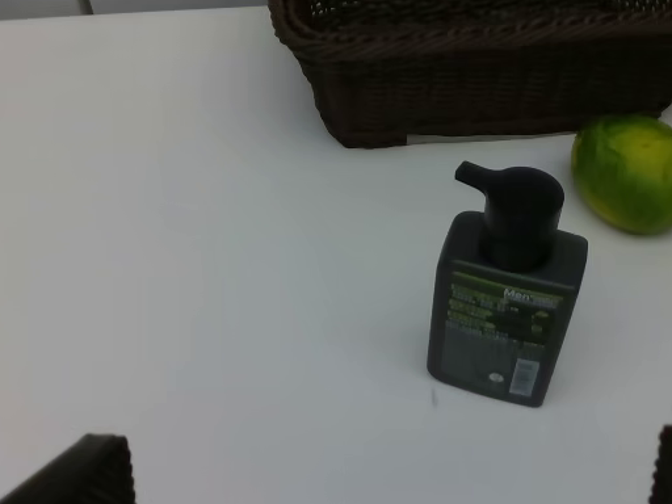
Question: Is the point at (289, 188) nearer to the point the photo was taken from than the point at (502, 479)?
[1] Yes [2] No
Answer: [2]

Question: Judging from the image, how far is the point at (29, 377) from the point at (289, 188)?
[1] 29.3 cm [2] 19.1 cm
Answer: [2]

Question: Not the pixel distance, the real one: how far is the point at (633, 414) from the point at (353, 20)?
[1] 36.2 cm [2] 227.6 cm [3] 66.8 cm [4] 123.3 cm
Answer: [1]

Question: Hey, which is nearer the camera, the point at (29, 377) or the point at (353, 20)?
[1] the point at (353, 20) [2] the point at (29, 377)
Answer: [2]

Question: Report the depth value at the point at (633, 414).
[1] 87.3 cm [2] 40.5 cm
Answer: [2]

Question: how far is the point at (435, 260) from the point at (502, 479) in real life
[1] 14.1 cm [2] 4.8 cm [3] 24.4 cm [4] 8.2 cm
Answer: [1]

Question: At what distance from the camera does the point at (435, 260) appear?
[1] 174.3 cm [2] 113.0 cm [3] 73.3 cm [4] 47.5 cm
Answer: [4]

